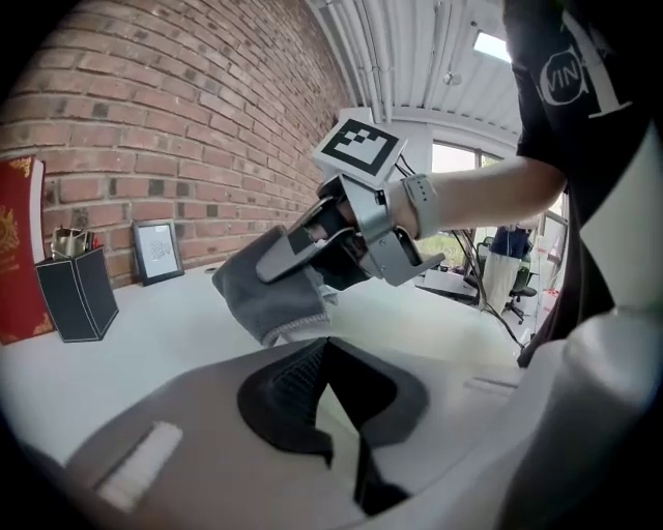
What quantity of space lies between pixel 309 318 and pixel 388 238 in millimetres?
106

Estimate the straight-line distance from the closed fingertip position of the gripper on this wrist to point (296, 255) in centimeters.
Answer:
7.4

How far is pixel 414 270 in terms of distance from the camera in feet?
0.431

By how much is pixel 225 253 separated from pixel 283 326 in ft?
1.622

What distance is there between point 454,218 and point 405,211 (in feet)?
0.167

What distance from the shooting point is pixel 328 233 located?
0.446ft

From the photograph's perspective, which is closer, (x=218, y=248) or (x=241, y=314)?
(x=241, y=314)

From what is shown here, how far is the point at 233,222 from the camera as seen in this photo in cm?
51.8

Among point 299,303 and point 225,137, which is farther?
point 225,137

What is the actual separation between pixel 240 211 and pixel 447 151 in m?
3.539

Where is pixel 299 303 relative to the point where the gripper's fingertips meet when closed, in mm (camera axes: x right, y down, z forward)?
(-36, -13, 37)

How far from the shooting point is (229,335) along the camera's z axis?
0.594ft

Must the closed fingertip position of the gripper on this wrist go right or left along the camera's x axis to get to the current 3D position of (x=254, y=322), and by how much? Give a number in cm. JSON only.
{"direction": "left", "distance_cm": 9.0}

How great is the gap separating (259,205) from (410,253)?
66.1cm

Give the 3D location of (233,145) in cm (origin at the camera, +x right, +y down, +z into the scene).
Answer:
(-33.4, -41.2, 42.2)

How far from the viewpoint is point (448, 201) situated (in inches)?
4.79

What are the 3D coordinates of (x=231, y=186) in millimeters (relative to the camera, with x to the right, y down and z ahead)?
(-345, -269, 472)

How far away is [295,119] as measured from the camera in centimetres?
67.7

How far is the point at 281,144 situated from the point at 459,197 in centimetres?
82.3

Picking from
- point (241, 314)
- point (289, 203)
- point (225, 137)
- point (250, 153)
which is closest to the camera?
point (241, 314)

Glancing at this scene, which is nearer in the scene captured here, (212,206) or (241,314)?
(241,314)

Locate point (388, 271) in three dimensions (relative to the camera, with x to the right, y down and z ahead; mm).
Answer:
(54, 8, 136)

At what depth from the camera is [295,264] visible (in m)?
0.137

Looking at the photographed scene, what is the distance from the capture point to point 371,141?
11.1 cm

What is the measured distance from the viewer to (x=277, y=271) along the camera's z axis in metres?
0.143

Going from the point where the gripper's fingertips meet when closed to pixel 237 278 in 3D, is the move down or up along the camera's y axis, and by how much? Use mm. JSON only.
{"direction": "up", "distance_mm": 35}

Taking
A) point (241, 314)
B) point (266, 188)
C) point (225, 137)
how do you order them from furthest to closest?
point (266, 188), point (225, 137), point (241, 314)
